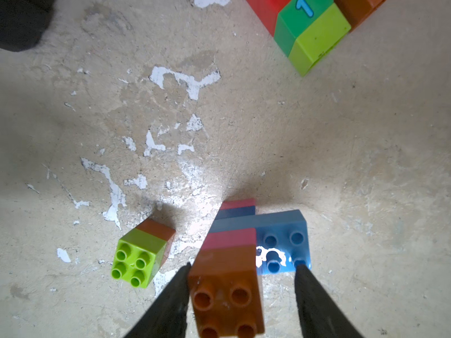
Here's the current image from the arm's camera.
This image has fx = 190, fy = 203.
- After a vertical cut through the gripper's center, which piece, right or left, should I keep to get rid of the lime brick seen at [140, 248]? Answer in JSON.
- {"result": "right"}
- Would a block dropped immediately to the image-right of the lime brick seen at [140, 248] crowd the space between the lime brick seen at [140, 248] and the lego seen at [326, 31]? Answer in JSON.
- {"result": "yes"}
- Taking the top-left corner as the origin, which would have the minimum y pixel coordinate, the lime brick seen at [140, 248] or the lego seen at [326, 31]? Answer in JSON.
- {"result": "the lego"}
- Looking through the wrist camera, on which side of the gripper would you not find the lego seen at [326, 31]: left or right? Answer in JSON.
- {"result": "left"}
